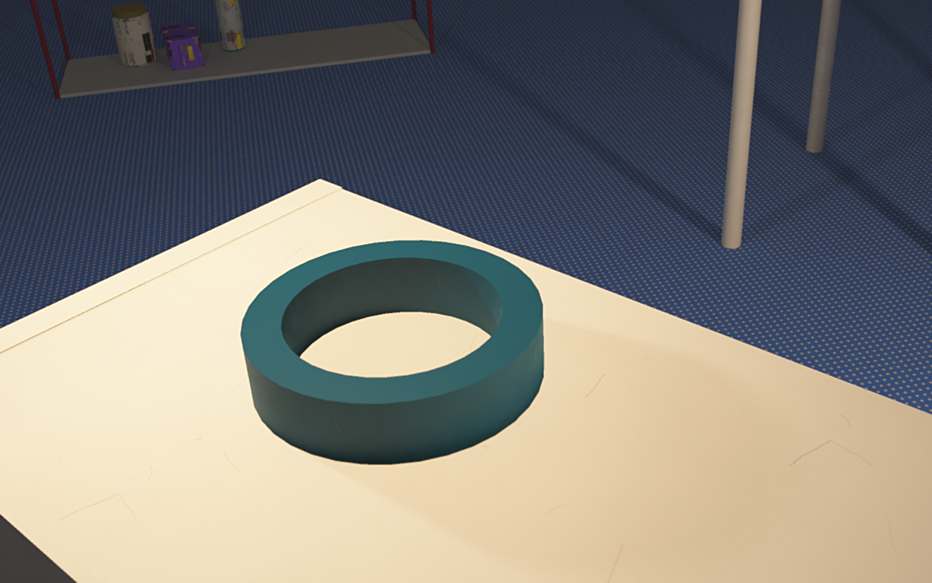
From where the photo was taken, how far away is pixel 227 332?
415 mm

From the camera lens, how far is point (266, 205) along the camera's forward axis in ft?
1.656

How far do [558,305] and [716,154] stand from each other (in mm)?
1542

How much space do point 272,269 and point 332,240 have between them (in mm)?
32

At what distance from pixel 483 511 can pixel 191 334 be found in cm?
15.1

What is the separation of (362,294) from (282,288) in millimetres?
33

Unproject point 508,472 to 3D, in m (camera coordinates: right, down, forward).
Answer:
(0.013, 0.056, 0.337)

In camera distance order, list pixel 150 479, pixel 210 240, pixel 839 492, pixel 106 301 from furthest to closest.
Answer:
pixel 210 240 > pixel 106 301 > pixel 150 479 > pixel 839 492

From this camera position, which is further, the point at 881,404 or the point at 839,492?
the point at 881,404

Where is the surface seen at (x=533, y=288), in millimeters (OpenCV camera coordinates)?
(24, -1, 384)

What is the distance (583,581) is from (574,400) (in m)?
0.081

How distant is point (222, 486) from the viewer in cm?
33.9

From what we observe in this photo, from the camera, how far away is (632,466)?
337 mm

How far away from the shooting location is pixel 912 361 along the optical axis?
1.342m

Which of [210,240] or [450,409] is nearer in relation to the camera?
[450,409]

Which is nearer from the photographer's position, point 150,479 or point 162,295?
point 150,479

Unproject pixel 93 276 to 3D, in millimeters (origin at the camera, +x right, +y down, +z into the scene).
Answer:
(-558, -22, 1639)

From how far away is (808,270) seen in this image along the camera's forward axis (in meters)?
1.540

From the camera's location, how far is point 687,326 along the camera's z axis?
401 millimetres

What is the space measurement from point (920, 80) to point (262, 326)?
6.693 ft

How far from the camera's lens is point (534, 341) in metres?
0.357

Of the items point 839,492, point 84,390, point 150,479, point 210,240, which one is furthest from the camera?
point 210,240

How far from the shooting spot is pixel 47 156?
80.40 inches
